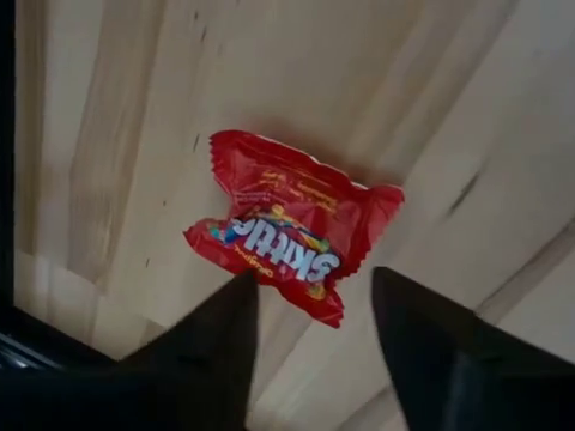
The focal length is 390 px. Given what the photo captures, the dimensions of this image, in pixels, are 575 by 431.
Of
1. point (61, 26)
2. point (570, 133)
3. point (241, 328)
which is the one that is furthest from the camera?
point (61, 26)

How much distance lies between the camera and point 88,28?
159 millimetres

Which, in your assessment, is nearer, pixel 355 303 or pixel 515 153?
pixel 515 153

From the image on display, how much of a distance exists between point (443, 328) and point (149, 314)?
0.196 m

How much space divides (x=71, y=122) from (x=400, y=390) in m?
0.180

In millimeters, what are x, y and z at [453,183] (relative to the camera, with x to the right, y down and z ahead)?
(63, -12, 150)

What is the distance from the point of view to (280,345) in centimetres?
21.0

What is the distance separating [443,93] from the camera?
5.40 inches

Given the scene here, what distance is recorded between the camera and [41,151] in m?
0.194

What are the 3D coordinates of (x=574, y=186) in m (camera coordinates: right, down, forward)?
(0.102, -0.010, 0.140)

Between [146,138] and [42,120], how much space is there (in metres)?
0.058

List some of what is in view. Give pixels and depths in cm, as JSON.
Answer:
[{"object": "single red packet", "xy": [290, 228], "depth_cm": 15.3}]

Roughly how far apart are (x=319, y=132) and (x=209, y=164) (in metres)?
0.052

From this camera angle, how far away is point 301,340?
20.5 cm

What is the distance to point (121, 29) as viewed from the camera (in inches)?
6.11

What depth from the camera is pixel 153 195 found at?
0.188m

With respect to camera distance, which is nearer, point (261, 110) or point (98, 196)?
point (261, 110)

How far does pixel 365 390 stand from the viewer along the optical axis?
210 millimetres
